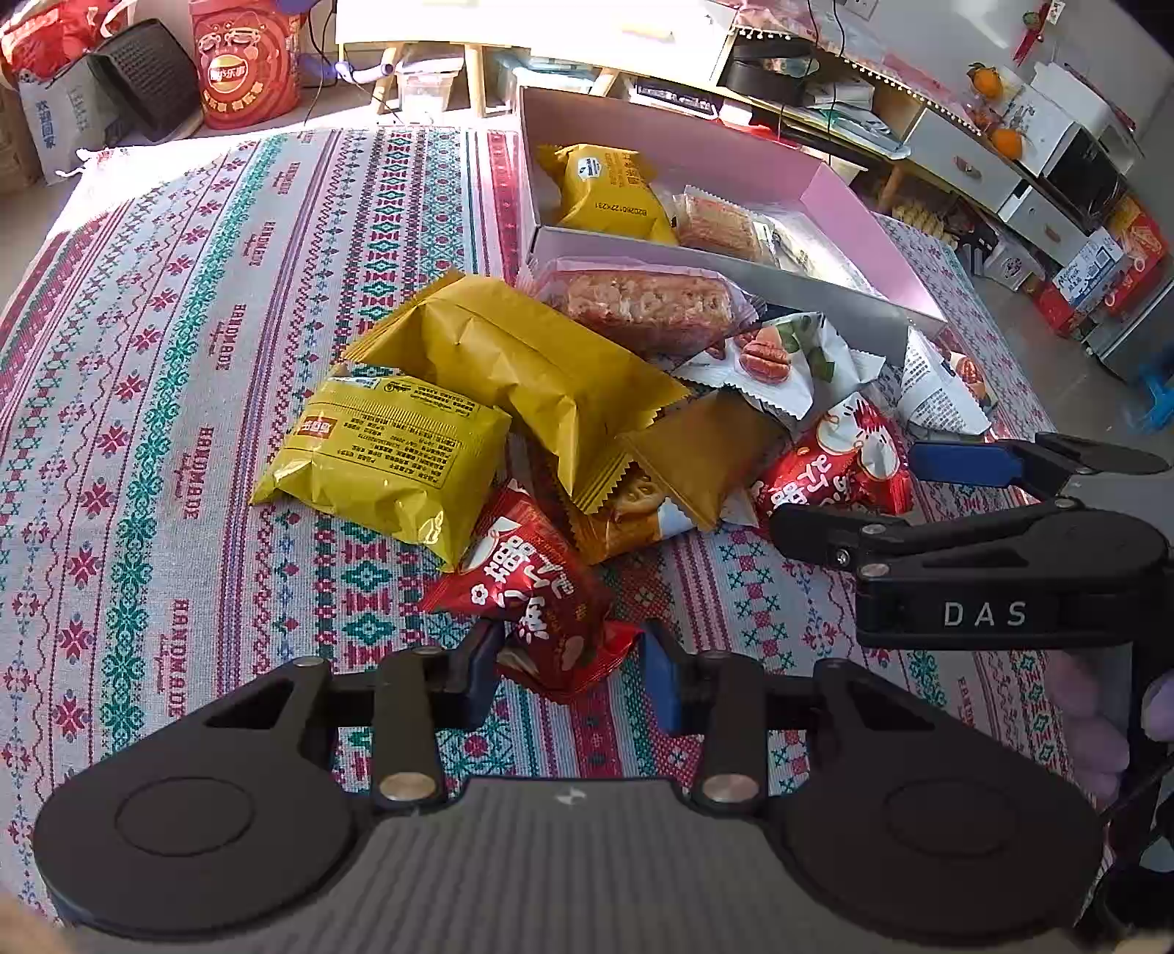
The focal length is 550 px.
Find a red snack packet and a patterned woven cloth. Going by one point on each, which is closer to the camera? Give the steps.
Red snack packet: at (519, 571), depth ≈ 14.2 cm
Patterned woven cloth: at (169, 332), depth ≈ 19.3 cm
Depths: 14.2 < 19.3
Answer: red snack packet
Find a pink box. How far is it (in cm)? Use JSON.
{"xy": [748, 170], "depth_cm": 35.6}
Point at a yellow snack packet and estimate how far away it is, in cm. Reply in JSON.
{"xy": [393, 455], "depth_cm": 16.0}
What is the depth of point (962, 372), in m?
0.23
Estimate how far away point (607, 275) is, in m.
0.20
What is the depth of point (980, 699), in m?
0.19
